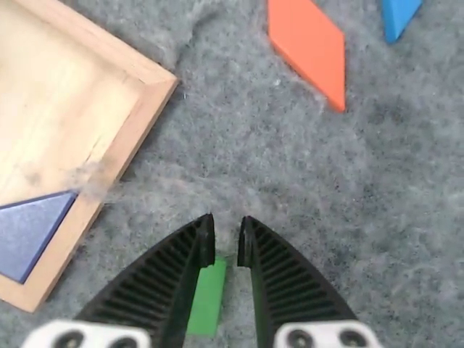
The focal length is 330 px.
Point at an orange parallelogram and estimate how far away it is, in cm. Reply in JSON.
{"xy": [308, 43], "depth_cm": 15.3}
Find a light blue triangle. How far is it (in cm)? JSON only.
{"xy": [399, 14], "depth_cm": 15.8}
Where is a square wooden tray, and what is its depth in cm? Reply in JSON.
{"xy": [145, 101], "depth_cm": 14.6}
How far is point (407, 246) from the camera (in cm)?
16.9
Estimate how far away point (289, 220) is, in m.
0.160
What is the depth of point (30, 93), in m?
0.146
